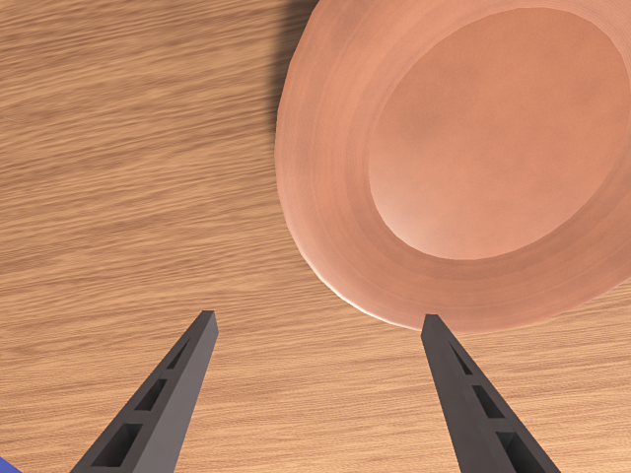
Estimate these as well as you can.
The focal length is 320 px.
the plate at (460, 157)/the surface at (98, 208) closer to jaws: the plate at (460, 157)
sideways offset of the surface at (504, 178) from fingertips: 4.4 inches right
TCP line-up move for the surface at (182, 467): 6.5 inches left, then 14.1 inches down
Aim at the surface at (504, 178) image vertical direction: up
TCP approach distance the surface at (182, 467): 4.5 inches
